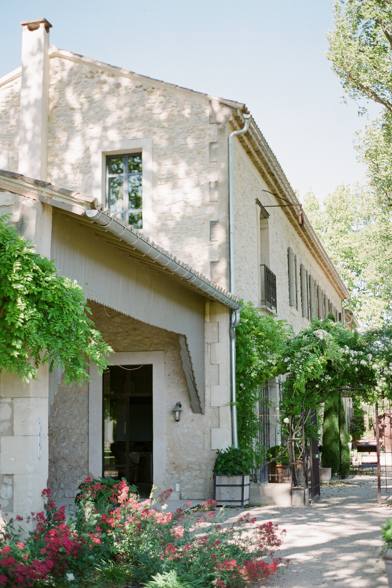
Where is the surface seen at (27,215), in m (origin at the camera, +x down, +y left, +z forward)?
(-0.68, 1.44, 5.26)

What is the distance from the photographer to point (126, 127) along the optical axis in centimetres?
1067

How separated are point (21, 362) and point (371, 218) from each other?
2392cm

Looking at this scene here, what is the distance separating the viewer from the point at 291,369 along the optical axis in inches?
362

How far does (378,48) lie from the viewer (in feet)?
46.1

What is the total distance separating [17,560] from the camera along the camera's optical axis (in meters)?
4.15

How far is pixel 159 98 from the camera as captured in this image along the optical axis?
1055cm

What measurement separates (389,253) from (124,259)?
641 inches

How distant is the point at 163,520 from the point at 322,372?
4658 mm

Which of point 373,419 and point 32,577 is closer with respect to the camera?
point 32,577

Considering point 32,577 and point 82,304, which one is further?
point 82,304

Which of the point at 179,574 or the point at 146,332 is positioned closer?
the point at 179,574

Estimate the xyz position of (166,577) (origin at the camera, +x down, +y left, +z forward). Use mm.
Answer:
(2008, 207, 4344)

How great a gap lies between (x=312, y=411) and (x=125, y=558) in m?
5.19

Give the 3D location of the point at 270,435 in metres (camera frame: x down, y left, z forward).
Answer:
(2.91, -1.54, 12.62)

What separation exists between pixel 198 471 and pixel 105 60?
23.5 ft

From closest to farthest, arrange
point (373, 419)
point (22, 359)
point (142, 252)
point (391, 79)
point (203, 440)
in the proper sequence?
point (22, 359) → point (142, 252) → point (203, 440) → point (391, 79) → point (373, 419)

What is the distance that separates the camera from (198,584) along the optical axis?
4445 millimetres

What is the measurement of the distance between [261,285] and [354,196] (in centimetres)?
2048

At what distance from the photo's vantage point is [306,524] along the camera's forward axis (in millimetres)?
7426

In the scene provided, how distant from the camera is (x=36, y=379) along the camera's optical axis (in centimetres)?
490

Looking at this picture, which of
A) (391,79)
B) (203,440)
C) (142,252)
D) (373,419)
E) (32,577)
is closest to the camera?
(32,577)

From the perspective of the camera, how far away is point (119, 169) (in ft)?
35.8
